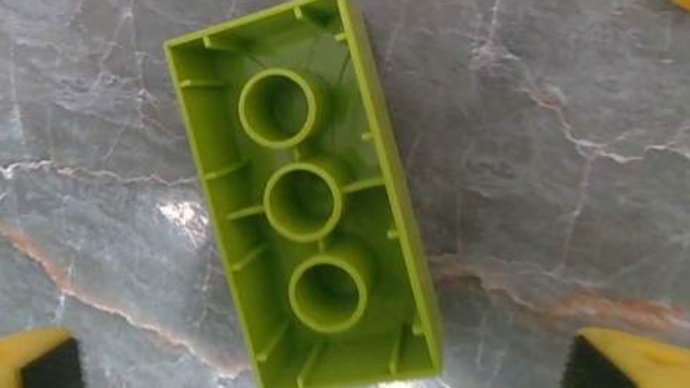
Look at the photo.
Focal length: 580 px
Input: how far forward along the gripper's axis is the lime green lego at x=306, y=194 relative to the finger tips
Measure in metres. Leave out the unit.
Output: 0.024
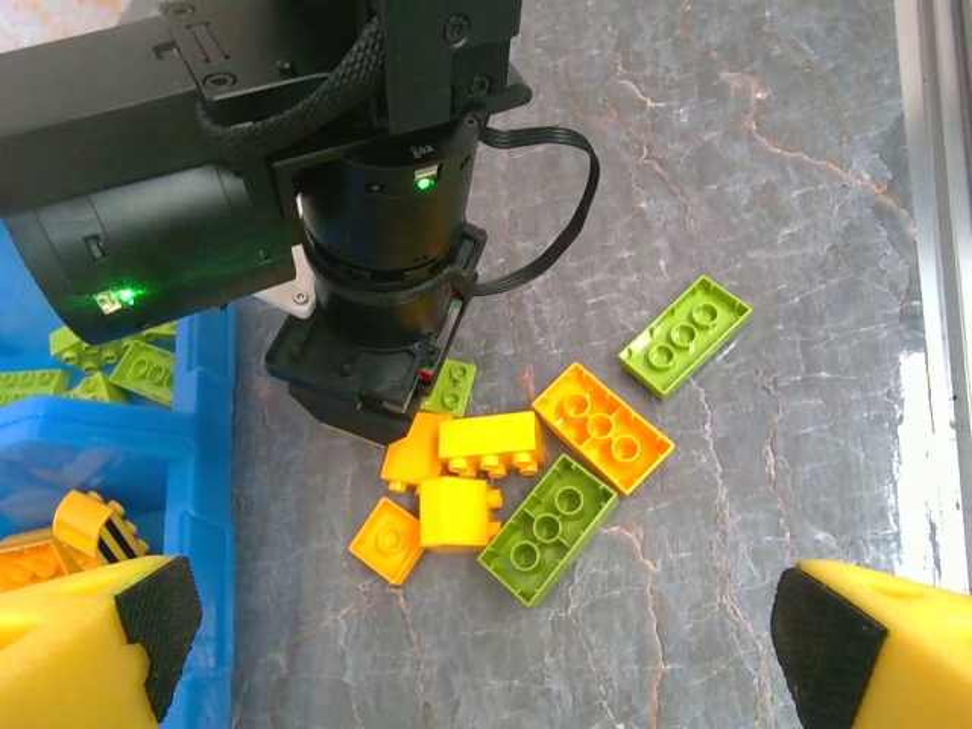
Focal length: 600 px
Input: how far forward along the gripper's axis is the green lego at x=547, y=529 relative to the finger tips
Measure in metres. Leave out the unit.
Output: 0.153
